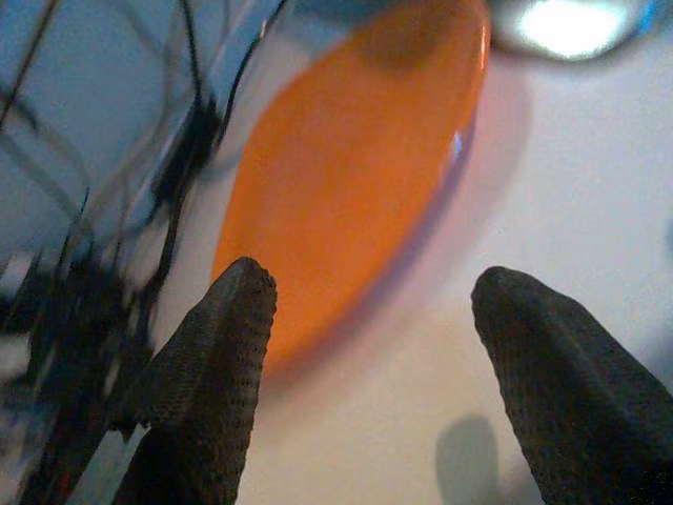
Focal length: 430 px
Depth estimate for point (x=488, y=162), please. (in mm) Reply in plain English.
Answer:
Close to 164 mm.
Depth estimate for point (x=222, y=381), please. (in mm) Reply in plain English.
Answer:
Close to 69 mm.
Depth estimate for point (x=332, y=430), please. (in mm) Reply in plain English.
Answer:
Close to 177 mm.
Depth estimate for point (x=123, y=383), please. (in mm) Reply in plain English.
Answer:
Close to 402 mm.
Depth estimate for point (x=155, y=117), please. (in mm) Reply in plain English.
Answer:
Close to 555 mm.
